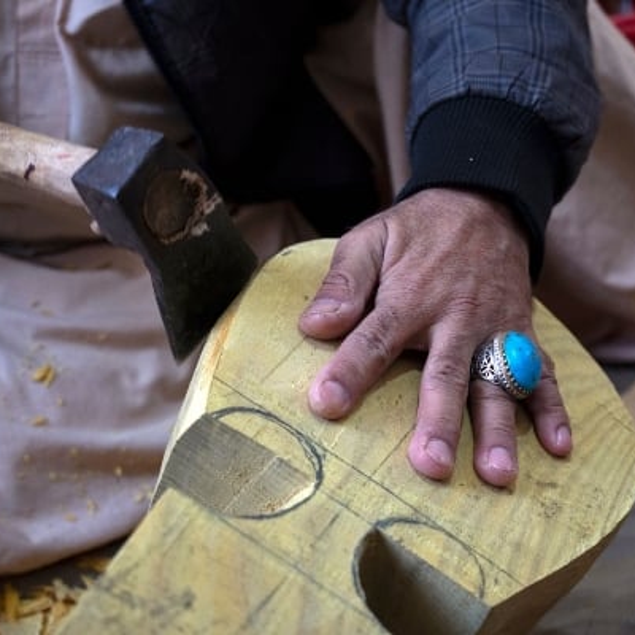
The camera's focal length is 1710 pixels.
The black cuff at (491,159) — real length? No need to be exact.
About 102 millimetres.
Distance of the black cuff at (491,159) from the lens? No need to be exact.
About 1090 millimetres.
